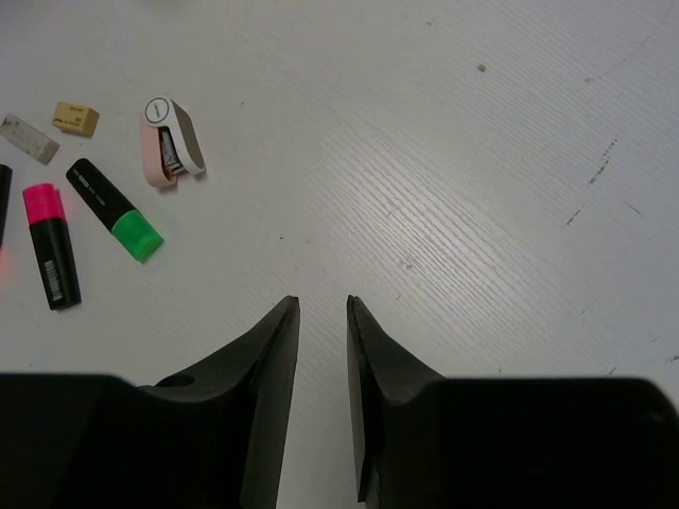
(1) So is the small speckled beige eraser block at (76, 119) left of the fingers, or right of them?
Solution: left
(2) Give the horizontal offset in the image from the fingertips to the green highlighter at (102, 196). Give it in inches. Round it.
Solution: left by 7 inches
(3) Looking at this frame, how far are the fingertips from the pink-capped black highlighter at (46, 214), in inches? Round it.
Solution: 12 inches
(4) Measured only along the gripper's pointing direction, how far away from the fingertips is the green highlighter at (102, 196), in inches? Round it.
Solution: 6 inches
